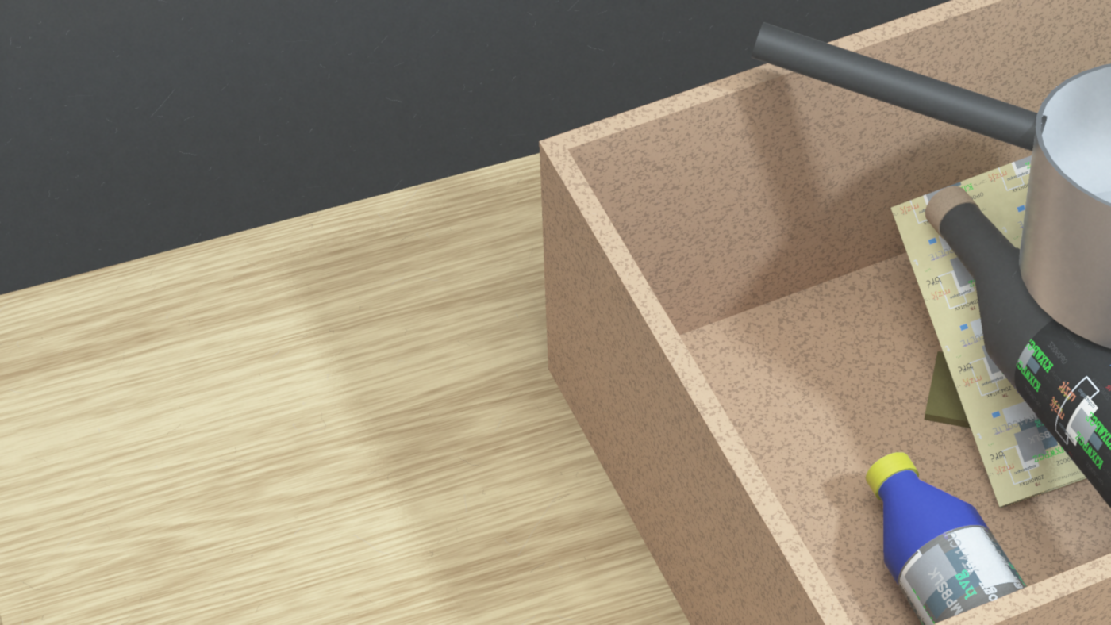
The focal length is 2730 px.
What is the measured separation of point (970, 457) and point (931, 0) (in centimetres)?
58.9

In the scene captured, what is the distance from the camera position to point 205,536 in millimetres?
1697

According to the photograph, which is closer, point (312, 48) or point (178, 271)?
point (178, 271)

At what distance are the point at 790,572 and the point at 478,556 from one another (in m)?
0.316

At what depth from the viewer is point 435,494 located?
1.713m

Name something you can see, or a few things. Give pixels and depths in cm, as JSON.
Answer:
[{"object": "bottle", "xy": [937, 545], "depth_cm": 160.4}]

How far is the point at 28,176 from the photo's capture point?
6.613 ft

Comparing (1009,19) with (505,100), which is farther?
(505,100)

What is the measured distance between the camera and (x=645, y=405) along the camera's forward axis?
1576 millimetres

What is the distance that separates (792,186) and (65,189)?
0.608 metres

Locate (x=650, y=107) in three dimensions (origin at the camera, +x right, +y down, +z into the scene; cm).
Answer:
(5.6, -12.1, 161.5)

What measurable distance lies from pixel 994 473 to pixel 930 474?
0.043m

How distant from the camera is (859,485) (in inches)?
67.20

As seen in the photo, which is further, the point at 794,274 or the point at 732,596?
the point at 794,274

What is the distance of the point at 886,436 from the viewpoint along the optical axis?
172.9cm

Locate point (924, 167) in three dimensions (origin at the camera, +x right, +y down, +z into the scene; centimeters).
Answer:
(23.8, -9.3, 176.0)

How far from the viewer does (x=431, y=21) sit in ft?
6.657

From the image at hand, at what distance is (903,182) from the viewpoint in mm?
1762
